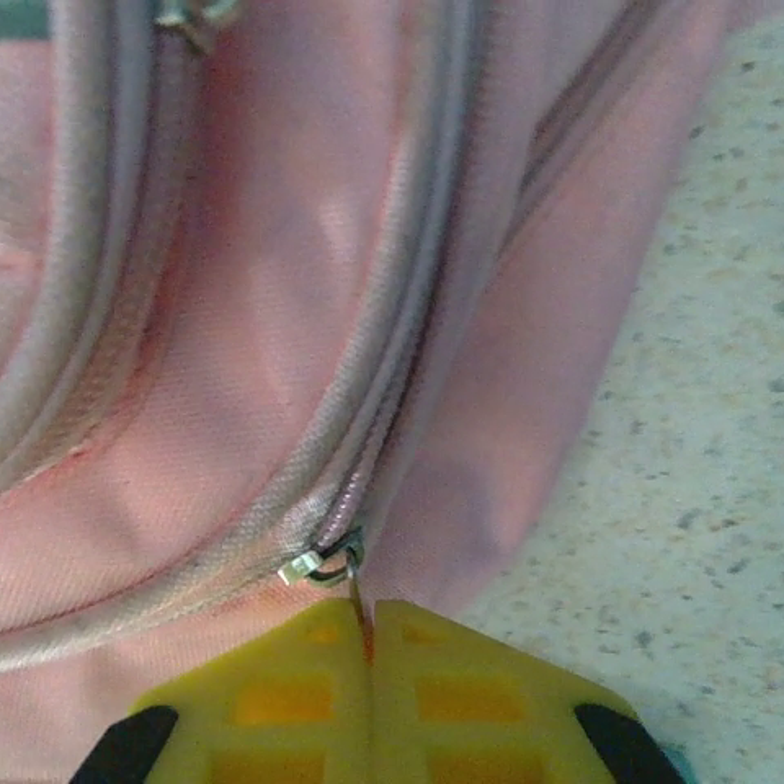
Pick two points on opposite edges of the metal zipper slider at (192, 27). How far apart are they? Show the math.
Actual size ~ 1.4 cm
Edges: (160, 27), (227, 27)
Size in pixels = 227 - 160 = 67 px
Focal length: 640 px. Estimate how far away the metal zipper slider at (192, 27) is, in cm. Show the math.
Depth = focal length * actual size / size in pixels = 640 * 1.4 / 67 = 13.4 cm
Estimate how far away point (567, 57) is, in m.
0.133
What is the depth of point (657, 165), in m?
0.138
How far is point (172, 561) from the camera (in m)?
0.150
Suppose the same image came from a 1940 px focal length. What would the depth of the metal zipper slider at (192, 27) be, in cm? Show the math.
Depth = focal length * actual size / size in pixels = 1940 * 1.4 / 67 = 40.5 cm
